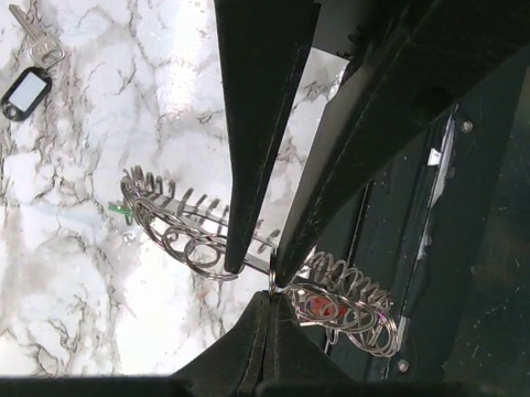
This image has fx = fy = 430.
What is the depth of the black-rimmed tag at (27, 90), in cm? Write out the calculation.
Actual span ≈ 5.0 cm
Edge pixels: (6, 117), (44, 70)
Span in pixels = √((44 - 6)² + (117 - 70)²) = 60 px
Depth = focal length · actual span / span in pixels = 430 · 5.0 / 60 = 35.8 cm
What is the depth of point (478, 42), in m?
0.07
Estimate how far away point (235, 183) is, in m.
0.11
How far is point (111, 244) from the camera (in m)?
0.38
